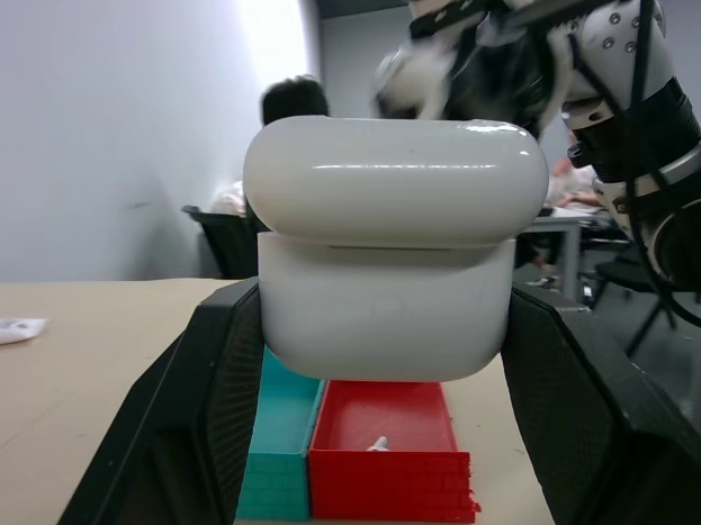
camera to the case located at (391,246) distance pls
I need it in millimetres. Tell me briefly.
Measured from the camera, the case located at (391,246) is 81 millimetres away.
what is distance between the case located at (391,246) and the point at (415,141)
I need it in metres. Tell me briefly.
The distance of the case located at (391,246) from the point at (415,141) is about 0.019 metres.
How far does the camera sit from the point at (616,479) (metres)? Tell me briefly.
The camera is separated from the point at (616,479) by 0.062 metres.
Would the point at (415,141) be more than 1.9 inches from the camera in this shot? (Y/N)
Y
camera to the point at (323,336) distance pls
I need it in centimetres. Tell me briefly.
The distance between the lens and the point at (323,336) is 8.5 centimetres.
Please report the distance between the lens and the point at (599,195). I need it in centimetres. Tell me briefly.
The camera sees the point at (599,195) at a depth of 31.8 centimetres.
